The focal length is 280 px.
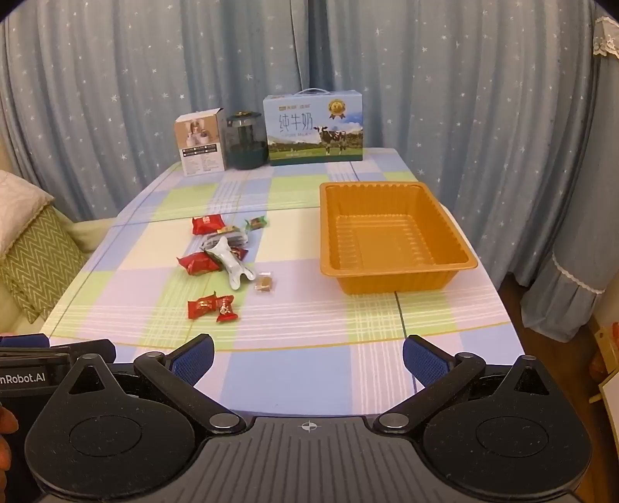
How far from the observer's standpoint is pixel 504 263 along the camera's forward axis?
1.212 m

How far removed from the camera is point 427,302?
1.284ft

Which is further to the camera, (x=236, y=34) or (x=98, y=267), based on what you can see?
(x=236, y=34)

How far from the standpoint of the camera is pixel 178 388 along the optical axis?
67 mm

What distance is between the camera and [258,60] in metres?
0.813

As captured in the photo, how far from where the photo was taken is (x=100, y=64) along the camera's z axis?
27.12 inches

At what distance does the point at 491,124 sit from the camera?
0.910m

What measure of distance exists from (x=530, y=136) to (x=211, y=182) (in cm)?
122.8

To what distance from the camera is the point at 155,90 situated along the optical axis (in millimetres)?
819

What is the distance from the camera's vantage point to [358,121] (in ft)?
2.424

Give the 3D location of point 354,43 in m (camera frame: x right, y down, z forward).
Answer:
(0.150, -0.743, 0.737)

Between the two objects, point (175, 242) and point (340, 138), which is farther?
point (340, 138)

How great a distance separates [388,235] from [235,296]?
11.56 inches

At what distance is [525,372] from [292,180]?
28.31 inches

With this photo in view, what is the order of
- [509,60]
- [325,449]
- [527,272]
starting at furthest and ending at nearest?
1. [527,272]
2. [509,60]
3. [325,449]

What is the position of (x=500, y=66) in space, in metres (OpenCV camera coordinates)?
(0.738, -0.776, 0.726)

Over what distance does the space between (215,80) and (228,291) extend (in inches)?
32.31

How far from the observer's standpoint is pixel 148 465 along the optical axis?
38 mm

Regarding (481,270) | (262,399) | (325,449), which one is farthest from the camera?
(481,270)

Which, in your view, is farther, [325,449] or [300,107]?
[300,107]

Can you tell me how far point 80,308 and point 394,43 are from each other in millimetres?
1132

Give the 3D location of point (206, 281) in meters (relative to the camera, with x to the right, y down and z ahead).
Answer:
(-0.168, 0.023, 0.457)

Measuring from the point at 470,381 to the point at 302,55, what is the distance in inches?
38.26
